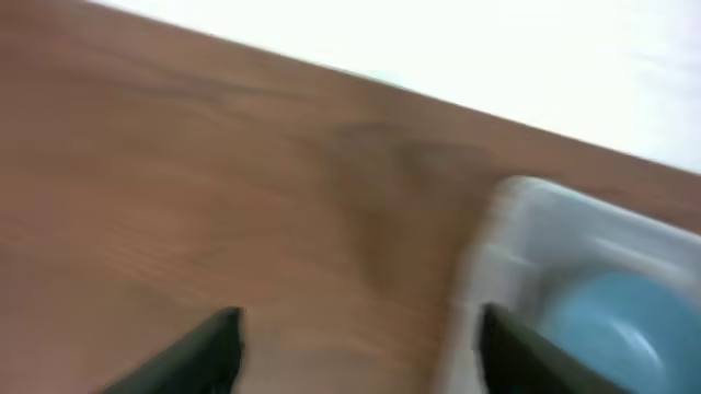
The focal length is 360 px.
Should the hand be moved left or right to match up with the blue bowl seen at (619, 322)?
right
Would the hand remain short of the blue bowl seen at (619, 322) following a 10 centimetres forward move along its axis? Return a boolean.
True
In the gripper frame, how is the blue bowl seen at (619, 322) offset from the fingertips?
Right: 25.8 centimetres, down: 18.6 centimetres, forward: 18.3 centimetres
